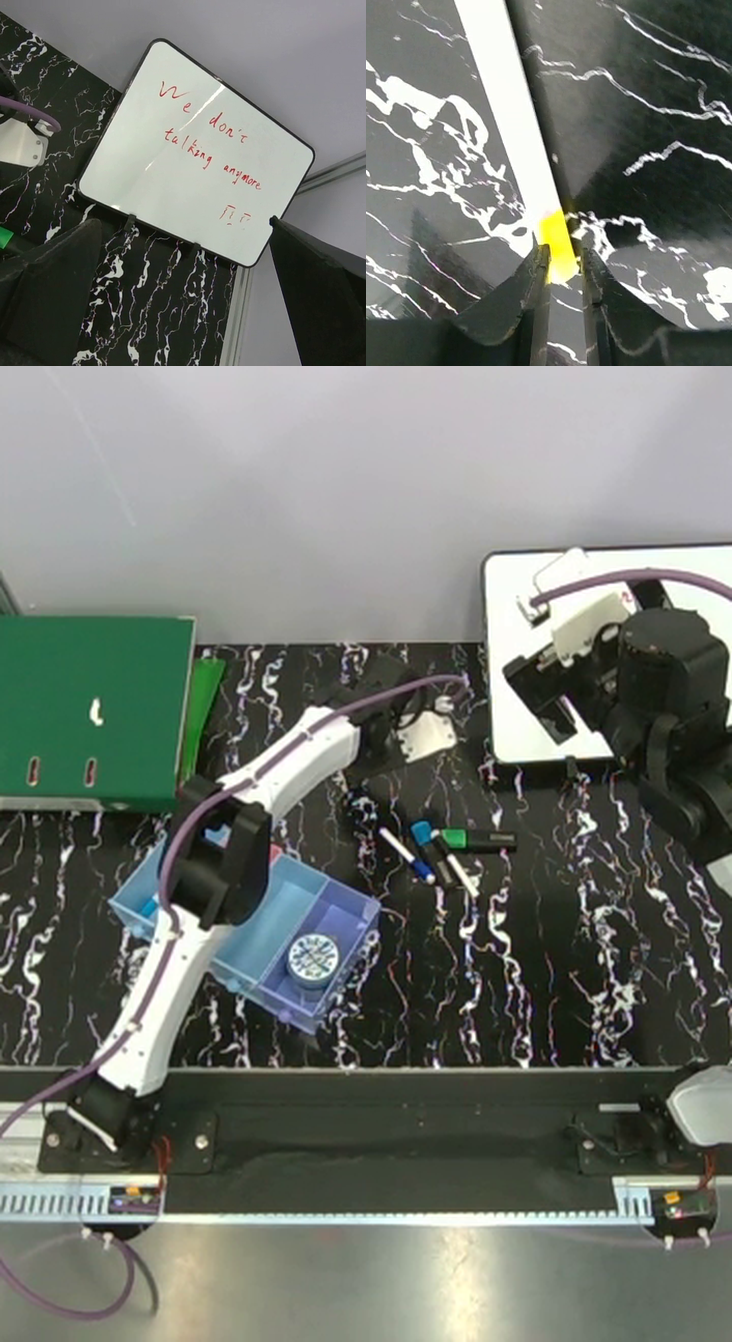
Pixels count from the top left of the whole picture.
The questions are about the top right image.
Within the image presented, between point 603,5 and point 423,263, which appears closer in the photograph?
point 603,5

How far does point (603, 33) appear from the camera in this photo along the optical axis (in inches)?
4.37

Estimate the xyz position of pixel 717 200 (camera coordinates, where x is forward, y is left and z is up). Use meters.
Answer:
(0.119, -0.051, -0.005)

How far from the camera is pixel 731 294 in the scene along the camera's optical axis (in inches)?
5.25

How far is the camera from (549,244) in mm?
141

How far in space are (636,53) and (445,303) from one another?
18.4 cm

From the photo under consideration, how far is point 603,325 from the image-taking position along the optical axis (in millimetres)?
75

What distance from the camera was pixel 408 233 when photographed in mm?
214

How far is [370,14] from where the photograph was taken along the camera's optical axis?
0.489 ft

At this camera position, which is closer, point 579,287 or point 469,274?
point 579,287

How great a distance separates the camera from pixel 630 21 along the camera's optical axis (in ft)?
0.347

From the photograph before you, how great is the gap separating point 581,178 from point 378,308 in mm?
213

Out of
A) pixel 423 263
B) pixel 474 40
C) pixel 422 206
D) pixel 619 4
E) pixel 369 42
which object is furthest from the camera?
pixel 423 263

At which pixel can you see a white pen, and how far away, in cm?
(501, 102), 13.6 cm

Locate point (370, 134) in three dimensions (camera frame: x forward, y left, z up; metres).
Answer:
(0.185, 0.079, 0.022)

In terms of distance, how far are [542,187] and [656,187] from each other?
42 millimetres

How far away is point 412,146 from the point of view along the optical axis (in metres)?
0.176

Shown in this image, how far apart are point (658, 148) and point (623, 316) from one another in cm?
5.8
